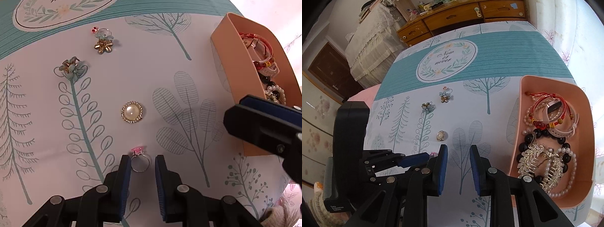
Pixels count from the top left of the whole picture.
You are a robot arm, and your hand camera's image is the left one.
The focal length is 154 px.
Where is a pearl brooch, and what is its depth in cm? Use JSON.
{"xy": [131, 111], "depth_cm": 14.2}
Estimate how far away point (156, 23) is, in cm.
17.5
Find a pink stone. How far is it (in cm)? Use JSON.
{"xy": [139, 161], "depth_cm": 13.4}
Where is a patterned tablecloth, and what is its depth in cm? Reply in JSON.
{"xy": [22, 100], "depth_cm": 12.7}
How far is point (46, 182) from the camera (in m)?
0.115
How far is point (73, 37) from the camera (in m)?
0.152
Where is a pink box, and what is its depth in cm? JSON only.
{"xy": [225, 60], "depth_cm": 16.9}
